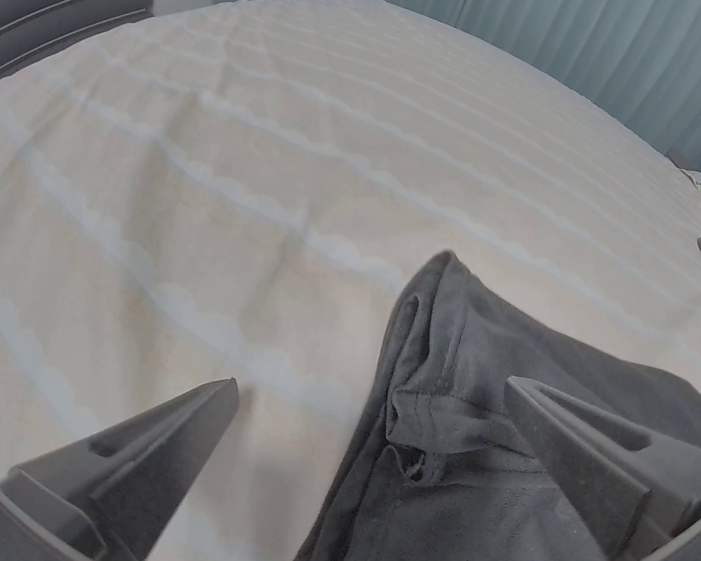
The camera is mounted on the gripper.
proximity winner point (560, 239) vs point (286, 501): point (286, 501)
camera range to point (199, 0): 133.0 cm
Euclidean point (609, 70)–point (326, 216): 165.7 cm
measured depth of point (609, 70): 81.3 cm
